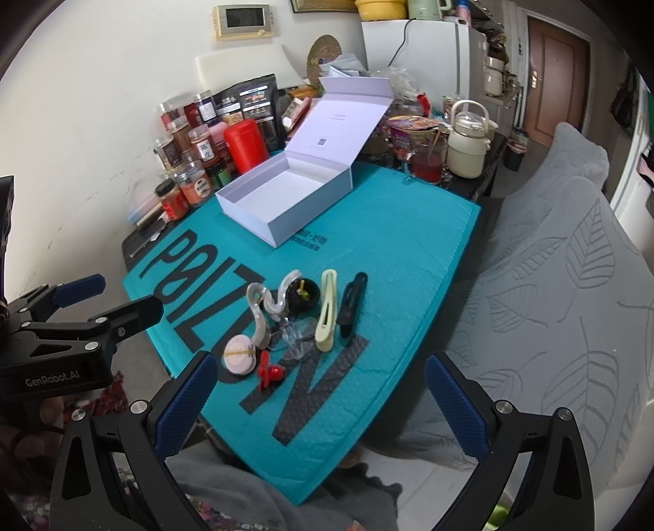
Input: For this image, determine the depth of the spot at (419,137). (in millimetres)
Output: Maybe 505 mm.
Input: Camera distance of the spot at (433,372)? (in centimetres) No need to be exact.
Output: The camera is 10 cm from the spot at (433,372).
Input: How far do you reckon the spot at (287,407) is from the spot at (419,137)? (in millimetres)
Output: They're about 616 mm apart.
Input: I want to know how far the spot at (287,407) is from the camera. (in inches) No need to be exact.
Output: Maybe 11 in.
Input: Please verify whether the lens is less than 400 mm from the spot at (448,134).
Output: no
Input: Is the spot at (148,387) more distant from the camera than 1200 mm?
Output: no
